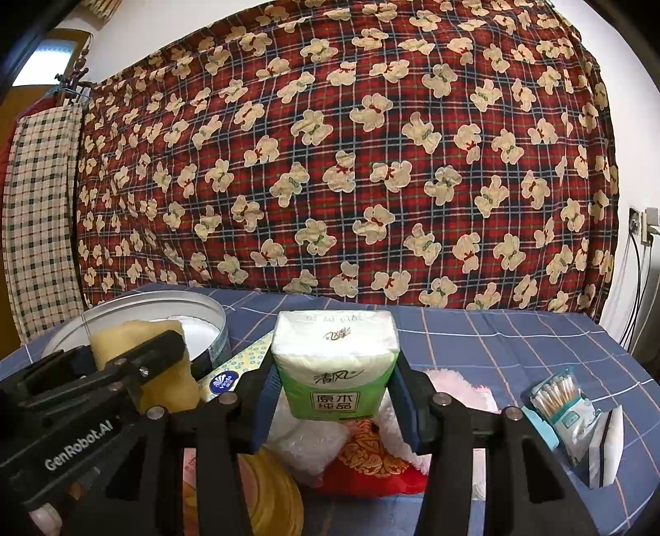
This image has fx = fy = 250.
nearer item, the yellow roll located at (272, 495) vs the bear-print quilt located at (351, 165):
the yellow roll
the tin located at (215, 318) behind the white fluffy cloth located at (309, 445) (depth):
19 cm
the point at (253, 271)–the yellow roll located at (272, 495) distance:
46 cm
additional distance the point at (264, 278) beyond the point at (425, 388):
43 cm
